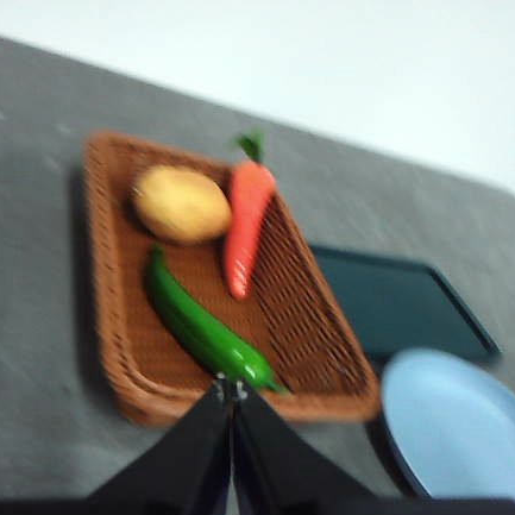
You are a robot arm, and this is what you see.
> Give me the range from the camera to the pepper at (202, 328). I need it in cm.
Looking through the camera, the pepper at (202, 328) is about 37.9 centimeters away.
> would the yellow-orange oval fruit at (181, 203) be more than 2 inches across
Yes
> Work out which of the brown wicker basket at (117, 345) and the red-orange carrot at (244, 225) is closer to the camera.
In the comparison between the brown wicker basket at (117, 345) and the red-orange carrot at (244, 225), the closer to the camera is the brown wicker basket.
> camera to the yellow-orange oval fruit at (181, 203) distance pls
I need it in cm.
The yellow-orange oval fruit at (181, 203) lies at roughly 44.1 centimeters from the camera.
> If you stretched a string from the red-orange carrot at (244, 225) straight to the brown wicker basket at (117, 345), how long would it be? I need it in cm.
As the crow flies, the red-orange carrot at (244, 225) to the brown wicker basket at (117, 345) is 20.5 centimeters.
